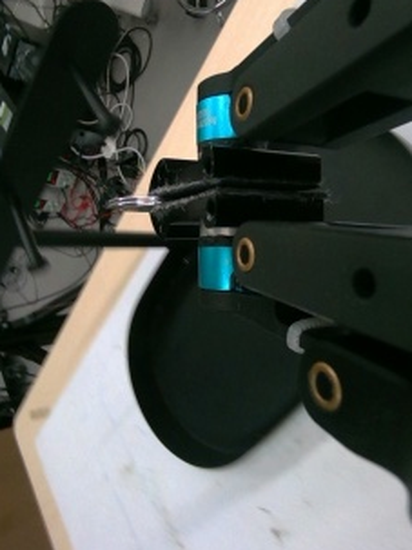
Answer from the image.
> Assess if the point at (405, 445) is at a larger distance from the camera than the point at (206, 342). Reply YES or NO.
NO
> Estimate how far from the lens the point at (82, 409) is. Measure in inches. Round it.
19 inches
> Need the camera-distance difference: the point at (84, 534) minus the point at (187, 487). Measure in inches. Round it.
5 inches
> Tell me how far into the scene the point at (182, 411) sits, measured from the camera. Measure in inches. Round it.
14 inches
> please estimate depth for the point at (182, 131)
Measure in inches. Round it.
15 inches
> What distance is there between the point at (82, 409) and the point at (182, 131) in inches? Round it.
13 inches
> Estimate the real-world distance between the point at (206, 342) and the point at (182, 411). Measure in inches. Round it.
3 inches
